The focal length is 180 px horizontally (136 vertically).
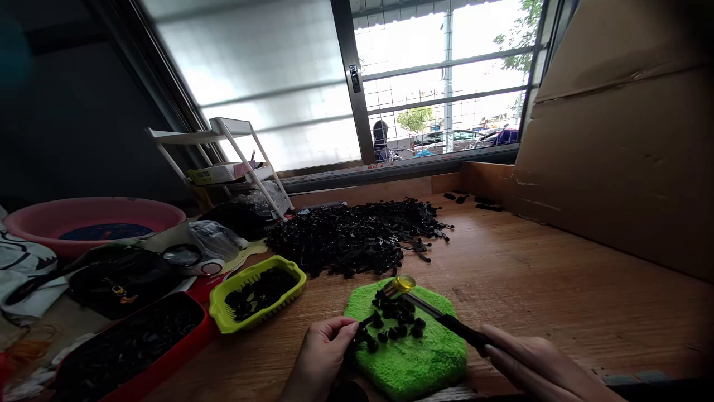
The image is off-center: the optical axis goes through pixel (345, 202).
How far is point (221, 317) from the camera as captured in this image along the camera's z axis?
0.33 m

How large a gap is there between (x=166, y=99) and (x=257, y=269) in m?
0.95

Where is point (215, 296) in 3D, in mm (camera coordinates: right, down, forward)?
(-283, 273, 382)

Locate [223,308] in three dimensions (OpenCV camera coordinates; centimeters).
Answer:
(-25.3, 29.1, 36.1)

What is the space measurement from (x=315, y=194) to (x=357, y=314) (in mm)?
694

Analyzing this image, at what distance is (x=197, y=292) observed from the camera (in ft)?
1.42

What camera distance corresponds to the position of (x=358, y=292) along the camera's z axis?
35.2cm

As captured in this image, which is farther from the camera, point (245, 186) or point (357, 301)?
point (245, 186)

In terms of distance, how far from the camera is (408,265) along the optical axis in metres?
0.44

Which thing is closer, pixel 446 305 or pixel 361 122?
pixel 446 305

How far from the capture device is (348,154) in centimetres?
90.4

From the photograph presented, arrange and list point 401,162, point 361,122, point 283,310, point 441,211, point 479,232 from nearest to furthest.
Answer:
point 283,310
point 479,232
point 441,211
point 361,122
point 401,162

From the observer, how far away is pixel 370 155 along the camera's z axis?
0.85m

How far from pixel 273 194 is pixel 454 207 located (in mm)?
778

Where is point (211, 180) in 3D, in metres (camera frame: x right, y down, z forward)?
(-0.495, -0.109, 0.646)

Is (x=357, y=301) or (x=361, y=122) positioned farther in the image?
(x=361, y=122)

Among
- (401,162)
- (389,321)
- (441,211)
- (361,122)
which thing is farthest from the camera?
(401,162)

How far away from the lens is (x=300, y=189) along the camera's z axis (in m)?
0.90

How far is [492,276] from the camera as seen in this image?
371 millimetres

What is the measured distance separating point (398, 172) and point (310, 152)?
46.9cm

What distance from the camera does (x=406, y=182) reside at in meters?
0.93

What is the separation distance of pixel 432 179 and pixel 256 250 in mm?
932

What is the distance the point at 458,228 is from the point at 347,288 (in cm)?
42.7
